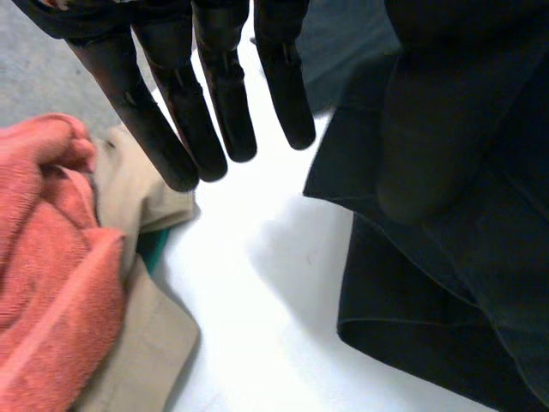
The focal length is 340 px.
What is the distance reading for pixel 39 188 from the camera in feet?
0.812

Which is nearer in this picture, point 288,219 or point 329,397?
point 329,397

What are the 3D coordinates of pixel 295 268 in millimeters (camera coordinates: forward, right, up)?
(220, 13, -39)

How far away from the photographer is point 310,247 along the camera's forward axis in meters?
0.223

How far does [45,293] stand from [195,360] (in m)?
0.103

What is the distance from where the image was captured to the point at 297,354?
0.189 meters

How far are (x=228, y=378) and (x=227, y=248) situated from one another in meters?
0.092

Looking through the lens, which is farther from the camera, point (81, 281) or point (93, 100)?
point (93, 100)

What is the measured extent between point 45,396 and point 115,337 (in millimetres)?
44

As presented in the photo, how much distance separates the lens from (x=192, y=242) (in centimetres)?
27.8

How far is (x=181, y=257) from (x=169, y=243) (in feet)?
0.071

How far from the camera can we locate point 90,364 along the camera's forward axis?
199 mm

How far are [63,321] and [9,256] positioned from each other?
60 mm

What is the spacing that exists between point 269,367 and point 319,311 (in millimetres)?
43

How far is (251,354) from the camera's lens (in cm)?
20.2

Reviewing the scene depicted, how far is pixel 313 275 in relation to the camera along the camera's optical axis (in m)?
0.211

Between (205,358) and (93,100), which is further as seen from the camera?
(93,100)

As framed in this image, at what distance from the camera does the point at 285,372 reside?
0.613 feet

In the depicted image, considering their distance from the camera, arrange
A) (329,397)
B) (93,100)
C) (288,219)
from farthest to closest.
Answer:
(93,100) → (288,219) → (329,397)

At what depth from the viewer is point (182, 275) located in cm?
26.3

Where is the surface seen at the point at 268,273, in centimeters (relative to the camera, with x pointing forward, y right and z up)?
(22.8, -0.5, -4.4)

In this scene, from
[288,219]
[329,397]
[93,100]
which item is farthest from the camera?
[93,100]

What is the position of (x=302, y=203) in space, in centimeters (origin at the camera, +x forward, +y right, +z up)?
(24.7, 2.0, 0.4)
